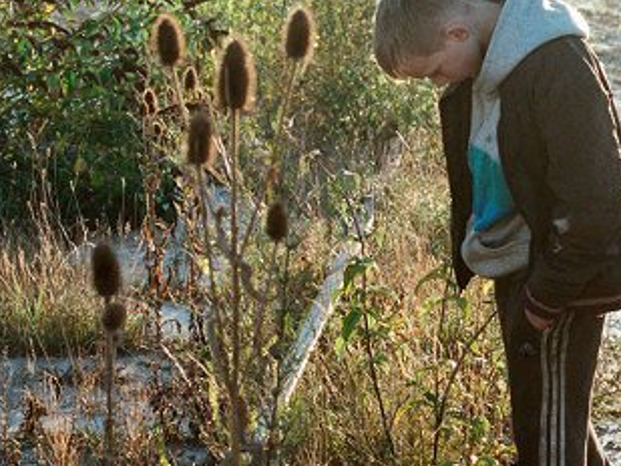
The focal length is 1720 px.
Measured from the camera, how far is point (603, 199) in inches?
162

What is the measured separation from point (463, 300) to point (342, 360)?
0.79m

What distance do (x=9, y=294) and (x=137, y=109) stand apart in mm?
1639

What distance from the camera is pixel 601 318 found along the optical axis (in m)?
4.52

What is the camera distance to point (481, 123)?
14.3 ft

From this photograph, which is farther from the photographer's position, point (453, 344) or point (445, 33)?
point (453, 344)

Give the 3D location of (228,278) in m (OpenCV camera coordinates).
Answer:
(-0.32, 0.18, 6.74)

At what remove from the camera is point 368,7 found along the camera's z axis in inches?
462

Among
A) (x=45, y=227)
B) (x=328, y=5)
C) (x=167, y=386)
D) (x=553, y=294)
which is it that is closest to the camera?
(x=553, y=294)

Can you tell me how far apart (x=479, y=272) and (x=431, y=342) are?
187 centimetres

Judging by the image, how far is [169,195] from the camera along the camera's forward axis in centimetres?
881

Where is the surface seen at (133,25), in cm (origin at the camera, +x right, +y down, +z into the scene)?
(-93, -109, 904)

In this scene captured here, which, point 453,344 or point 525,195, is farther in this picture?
point 453,344

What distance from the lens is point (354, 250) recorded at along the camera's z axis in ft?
24.2

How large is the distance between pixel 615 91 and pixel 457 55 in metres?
11.3

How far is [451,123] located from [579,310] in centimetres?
60

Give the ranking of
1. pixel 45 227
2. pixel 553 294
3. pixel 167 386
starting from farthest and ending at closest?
pixel 45 227
pixel 167 386
pixel 553 294

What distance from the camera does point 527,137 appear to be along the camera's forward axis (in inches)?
166

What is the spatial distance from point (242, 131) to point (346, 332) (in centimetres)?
370

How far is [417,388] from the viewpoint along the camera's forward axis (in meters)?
5.59

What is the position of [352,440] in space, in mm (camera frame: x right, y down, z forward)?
(135, 665, 5495)

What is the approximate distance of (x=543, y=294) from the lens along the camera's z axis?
422cm

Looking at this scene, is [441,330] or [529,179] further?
[441,330]
